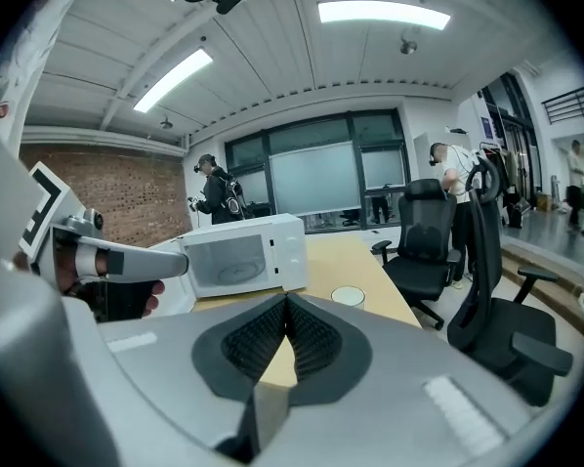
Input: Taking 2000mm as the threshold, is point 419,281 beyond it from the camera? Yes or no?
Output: No
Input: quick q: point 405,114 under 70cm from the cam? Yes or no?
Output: No
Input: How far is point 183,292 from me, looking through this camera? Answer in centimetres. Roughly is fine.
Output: 41cm
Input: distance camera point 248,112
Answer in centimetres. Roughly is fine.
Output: 206cm
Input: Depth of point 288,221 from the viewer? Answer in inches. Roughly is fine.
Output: 18in
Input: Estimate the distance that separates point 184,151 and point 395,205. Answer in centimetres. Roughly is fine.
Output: 429cm
